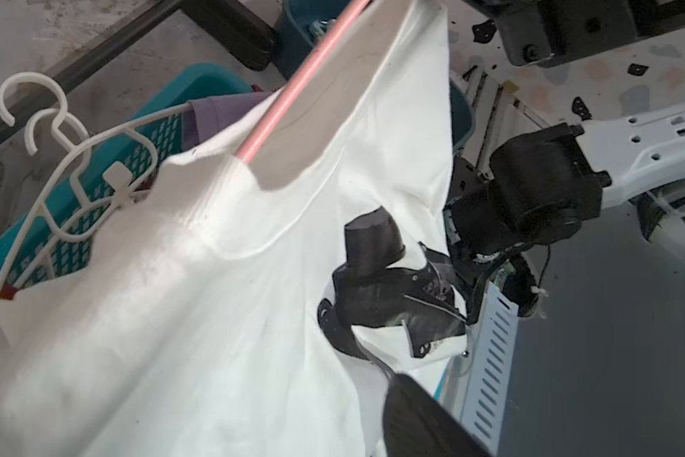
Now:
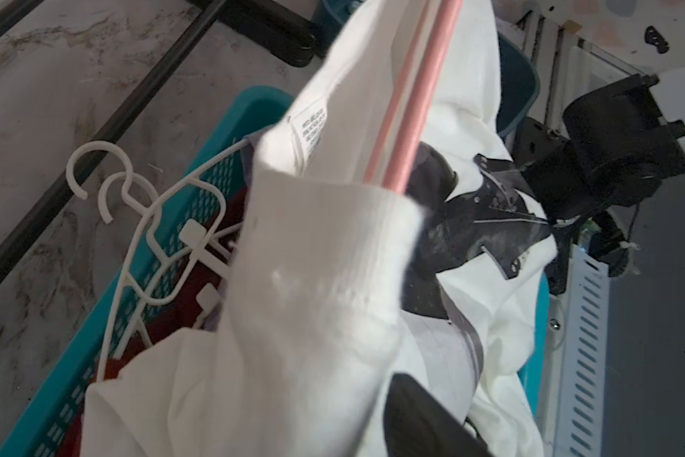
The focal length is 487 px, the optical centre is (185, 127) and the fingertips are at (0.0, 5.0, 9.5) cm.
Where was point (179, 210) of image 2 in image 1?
[109, 160]
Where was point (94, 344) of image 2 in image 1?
out of view
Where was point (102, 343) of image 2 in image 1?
[1, 270]
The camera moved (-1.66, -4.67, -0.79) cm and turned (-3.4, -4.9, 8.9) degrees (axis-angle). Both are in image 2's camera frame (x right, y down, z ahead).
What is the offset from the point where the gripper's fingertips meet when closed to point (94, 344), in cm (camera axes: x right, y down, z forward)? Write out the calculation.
Match in image 1: out of view, so can't triangulate
Depth ≈ 28.3 cm
Right of the camera ≈ -5.3 cm
Down from the camera ≈ 11.8 cm
Offset = (right, down, depth) - fingertips = (-5.3, 11.8, 28.3) - (0.0, 5.0, 9.5) = (-5.3, 6.8, 18.8) cm
Between the fingers? no
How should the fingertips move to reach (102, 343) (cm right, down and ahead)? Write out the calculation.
Match in image 1: (1, 270)
Lens distortion: small
With the camera's turn undone = (1, 270) rotated by (3.4, 4.9, -8.9) degrees = (71, 258)
Shift in y = 258 - 343 = -85 px
Pixels from centre = 258 - 127 = 131 px
Depth = (focal length × move down - pixels from centre × move ahead) / shift = (487 × (-4.67) - 131 × (-0.79)) / (-85) = (-2274.29 - (-103.49)) / (-85) = -2170.8 / (-85) = 25.5 cm
Right of the camera ≈ -4.3 cm
Down from the camera ≈ 10.5 cm
Offset = (right, down, depth) - fingertips = (-4.3, 10.5, 25.5) - (0.0, 5.0, 9.5) = (-4.3, 5.5, 16.0) cm
Between the fingers? no
